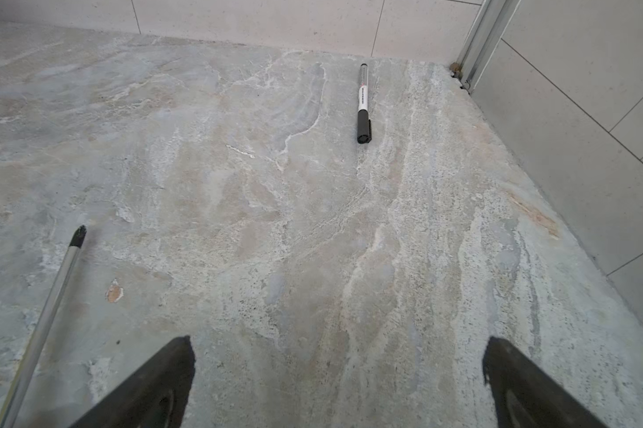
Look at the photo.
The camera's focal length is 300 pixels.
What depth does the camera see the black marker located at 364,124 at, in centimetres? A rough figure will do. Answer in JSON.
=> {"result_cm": 30}
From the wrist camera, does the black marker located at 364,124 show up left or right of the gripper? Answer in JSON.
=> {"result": "right"}
